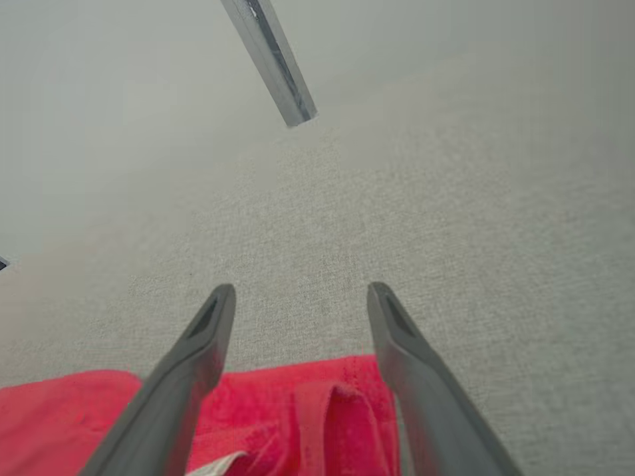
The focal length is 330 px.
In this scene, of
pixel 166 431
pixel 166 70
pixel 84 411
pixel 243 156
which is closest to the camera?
pixel 166 431

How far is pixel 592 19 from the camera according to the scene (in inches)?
11.15

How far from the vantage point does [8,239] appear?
0.854 metres

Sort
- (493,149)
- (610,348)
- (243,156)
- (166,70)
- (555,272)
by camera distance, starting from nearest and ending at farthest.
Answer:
(610,348) → (555,272) → (493,149) → (243,156) → (166,70)

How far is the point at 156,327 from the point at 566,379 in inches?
8.89

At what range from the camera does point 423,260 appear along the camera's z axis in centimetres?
17.3

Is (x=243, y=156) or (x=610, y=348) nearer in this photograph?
(x=610, y=348)

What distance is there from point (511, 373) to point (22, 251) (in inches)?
47.14

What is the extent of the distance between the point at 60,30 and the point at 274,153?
1.668ft

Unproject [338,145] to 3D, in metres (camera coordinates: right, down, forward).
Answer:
(0.017, -0.078, 0.289)

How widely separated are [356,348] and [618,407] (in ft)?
0.310

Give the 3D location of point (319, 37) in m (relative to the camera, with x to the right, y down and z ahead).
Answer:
(0.002, -0.336, 0.574)

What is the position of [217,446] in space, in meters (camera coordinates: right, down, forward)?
(-0.040, 0.084, 0.122)

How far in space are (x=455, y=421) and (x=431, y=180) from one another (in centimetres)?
17.3

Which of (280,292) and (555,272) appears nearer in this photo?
(555,272)

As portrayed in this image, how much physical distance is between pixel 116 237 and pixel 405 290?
335mm

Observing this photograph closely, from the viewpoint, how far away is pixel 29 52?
21.77 inches

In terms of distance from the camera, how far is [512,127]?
0.218 metres

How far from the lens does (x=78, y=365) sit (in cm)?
22.3

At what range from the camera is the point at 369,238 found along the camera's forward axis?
197 mm

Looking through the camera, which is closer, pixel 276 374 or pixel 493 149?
pixel 276 374

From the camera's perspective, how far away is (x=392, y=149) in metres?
0.252

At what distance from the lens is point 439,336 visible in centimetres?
14.4
